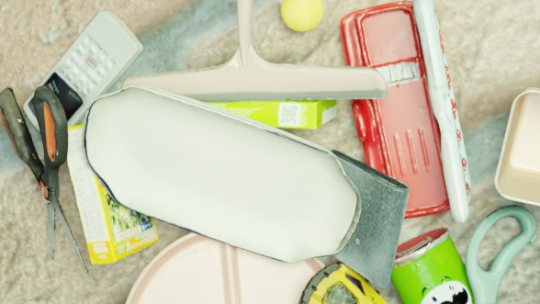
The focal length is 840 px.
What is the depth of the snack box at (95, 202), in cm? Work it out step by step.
Edges: (81, 123), (114, 262)
Physical size across the view: about 14.6 cm
Size in the image = sqrt((114 - 81)^2 + (262 - 123)^2) = 143 px
Distance = focal length * physical size / size in the image = 840 * 14.6 / 143 = 85.8 cm
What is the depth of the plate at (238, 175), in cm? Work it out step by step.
Edges: (84, 124), (358, 222)
Physical size across the view: about 27.1 cm
Size in the image = sqrt((358 - 84)^2 + (222 - 124)^2) = 291 px
Distance = focal length * physical size / size in the image = 840 * 27.1 / 291 = 78.2 cm
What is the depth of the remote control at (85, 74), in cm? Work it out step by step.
Edges: (126, 25), (61, 103)
Physical size across the view: about 10.7 cm
Size in the image = sqrt((126 - 61)^2 + (103 - 25)^2) = 102 px
Distance = focal length * physical size / size in the image = 840 * 10.7 / 102 = 88.1 cm
